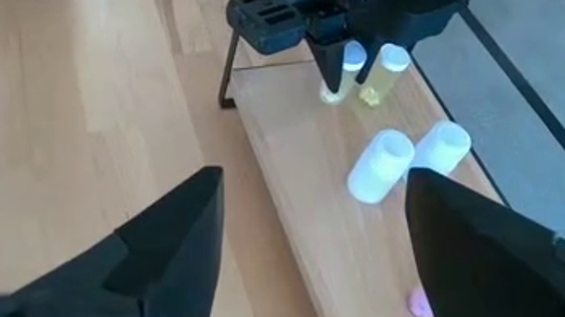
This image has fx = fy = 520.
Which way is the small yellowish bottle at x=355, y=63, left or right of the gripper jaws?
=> It's right for the small yellowish bottle at x=355, y=63.
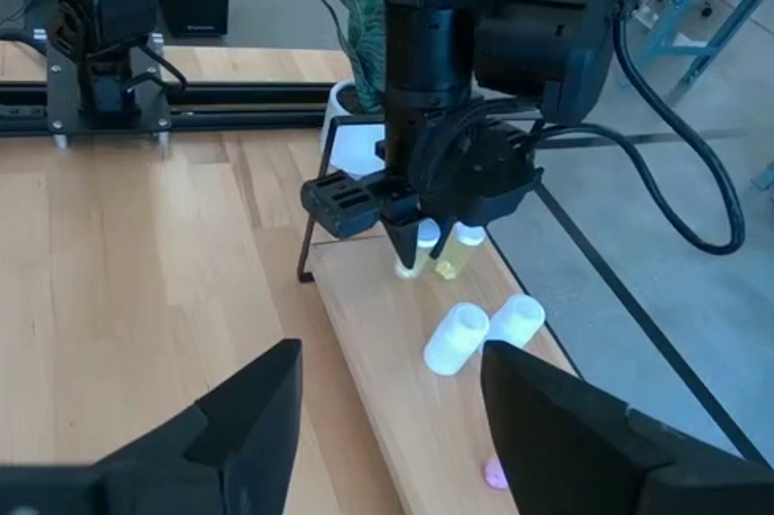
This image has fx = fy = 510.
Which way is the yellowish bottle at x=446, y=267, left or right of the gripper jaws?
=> It's right for the yellowish bottle at x=446, y=267.
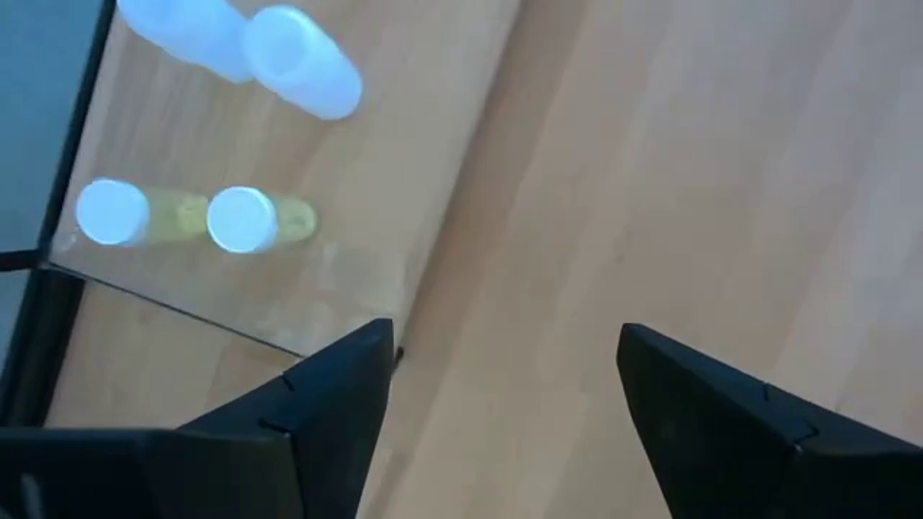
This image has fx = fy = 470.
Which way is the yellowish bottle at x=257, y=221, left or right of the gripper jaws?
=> It's left for the yellowish bottle at x=257, y=221.
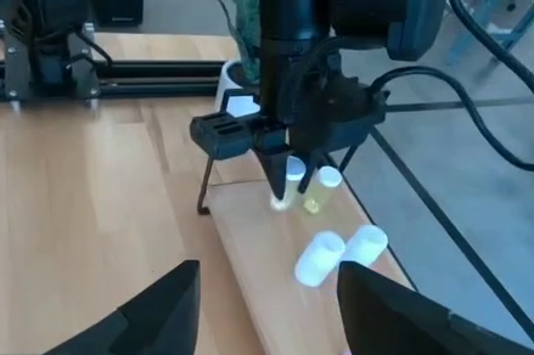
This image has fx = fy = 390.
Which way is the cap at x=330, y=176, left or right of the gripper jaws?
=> It's right for the cap at x=330, y=176.
